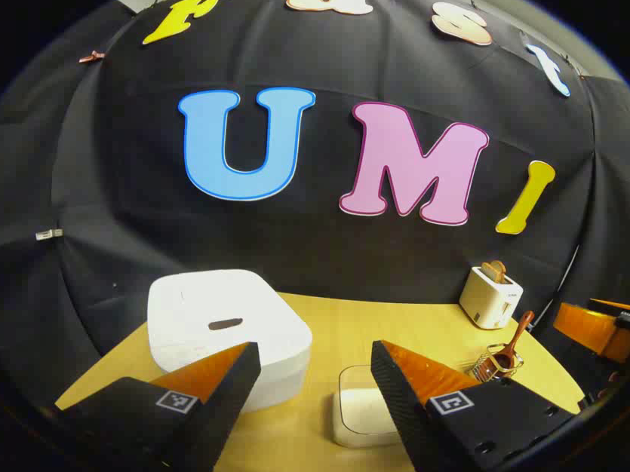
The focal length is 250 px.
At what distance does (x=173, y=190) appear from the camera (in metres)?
0.561

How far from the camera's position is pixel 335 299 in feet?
2.513

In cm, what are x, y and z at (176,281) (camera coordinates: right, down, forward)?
(-26.9, 10.0, 40.7)

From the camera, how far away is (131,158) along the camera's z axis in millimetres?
511

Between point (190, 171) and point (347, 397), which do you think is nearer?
point (347, 397)

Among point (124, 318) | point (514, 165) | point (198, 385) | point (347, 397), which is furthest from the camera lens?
point (124, 318)

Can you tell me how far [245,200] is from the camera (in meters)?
0.572

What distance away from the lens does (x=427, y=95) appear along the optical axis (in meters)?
0.421

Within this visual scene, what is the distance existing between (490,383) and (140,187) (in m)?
0.792

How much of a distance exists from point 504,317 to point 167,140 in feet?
3.729

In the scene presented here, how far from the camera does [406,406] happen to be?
75 mm

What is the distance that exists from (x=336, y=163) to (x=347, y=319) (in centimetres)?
48.0

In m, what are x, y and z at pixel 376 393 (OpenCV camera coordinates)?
(0.114, 0.335, 0.353)

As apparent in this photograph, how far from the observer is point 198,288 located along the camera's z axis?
0.397 meters

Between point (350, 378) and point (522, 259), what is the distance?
0.743 metres

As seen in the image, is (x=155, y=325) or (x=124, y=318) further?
(x=124, y=318)

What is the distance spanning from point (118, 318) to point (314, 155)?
896 mm

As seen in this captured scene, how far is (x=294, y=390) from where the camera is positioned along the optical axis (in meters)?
0.326

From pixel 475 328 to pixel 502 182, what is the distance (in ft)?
1.684

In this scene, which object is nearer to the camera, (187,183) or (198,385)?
(198,385)

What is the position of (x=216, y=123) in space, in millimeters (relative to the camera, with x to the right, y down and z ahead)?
(-229, -298, 474)

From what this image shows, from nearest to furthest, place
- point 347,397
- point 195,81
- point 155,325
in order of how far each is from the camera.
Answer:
1. point 155,325
2. point 347,397
3. point 195,81

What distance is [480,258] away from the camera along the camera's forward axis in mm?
632
